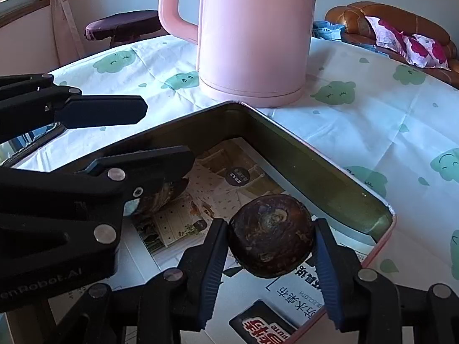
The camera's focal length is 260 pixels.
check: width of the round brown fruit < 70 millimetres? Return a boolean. true
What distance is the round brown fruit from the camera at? approx. 101 millimetres
